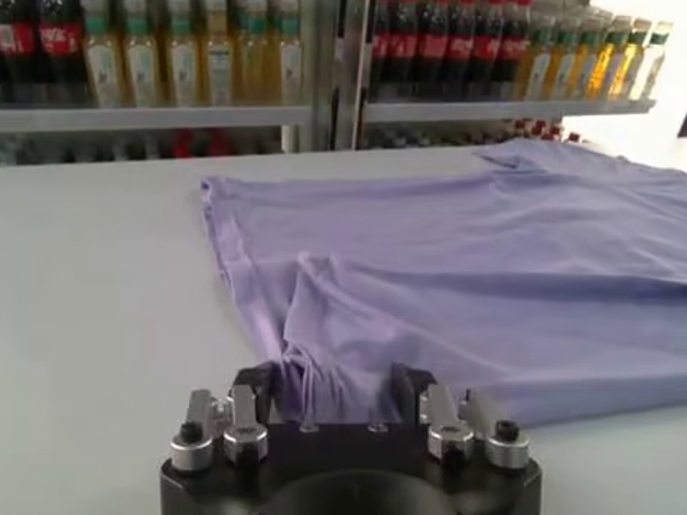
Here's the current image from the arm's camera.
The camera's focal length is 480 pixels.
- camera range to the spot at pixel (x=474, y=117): 118.5 centimetres
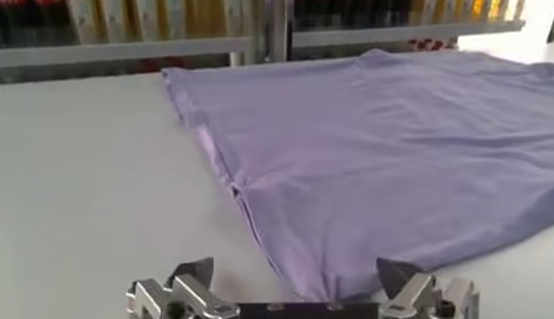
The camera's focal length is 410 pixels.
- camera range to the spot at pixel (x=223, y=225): 27.8 centimetres
